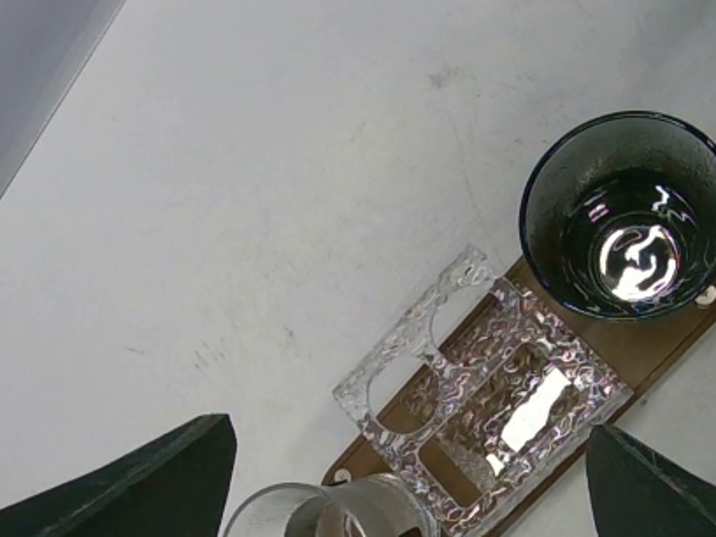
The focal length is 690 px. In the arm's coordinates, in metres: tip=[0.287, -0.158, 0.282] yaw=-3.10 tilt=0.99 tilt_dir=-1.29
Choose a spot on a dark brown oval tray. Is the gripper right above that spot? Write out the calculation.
Dark brown oval tray: at (657, 339)
Where the gripper would land: (546, 420)
Error right in the image ≈ 0.044 m
Error up in the image ≈ 0.041 m
Image right, in the arm's axes = (cos(yaw), sin(yaw)) = (cos(-3.10), sin(-3.10)) = (-0.999, -0.042)
Image up, in the arm's axes = (-sin(yaw), cos(yaw)) = (0.042, -0.999)
Move = error right * image right + error up * image up = 0.044 * (-0.999, -0.042) + 0.041 * (0.042, -0.999) = (-0.042, -0.043) m
New position = tip + move = (0.287, -0.158) + (-0.042, -0.043) = (0.245, -0.201) m
Distance to move = sqrt((-0.042)^2 + (-0.043)^2) = 0.060 m
Lined up (within 0.02 m)? 0.060 >= 0.02, so no
